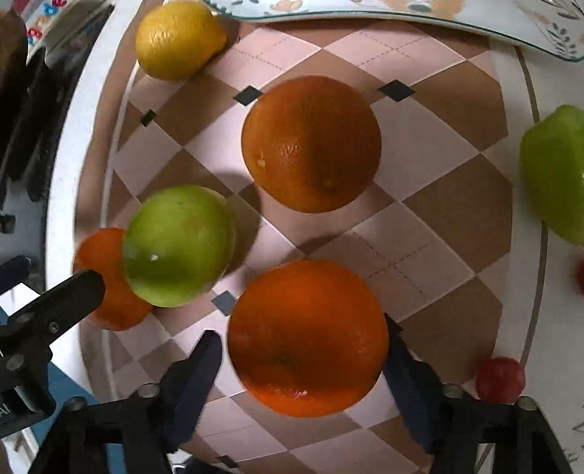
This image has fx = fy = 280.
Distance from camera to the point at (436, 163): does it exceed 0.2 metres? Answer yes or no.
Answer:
No.
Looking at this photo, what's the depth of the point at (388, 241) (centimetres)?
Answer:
12.3
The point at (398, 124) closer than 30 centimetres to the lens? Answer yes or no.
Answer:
Yes.
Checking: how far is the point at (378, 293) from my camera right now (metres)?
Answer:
0.124
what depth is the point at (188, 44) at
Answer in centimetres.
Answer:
12.6
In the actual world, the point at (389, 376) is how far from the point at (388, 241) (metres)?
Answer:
0.060
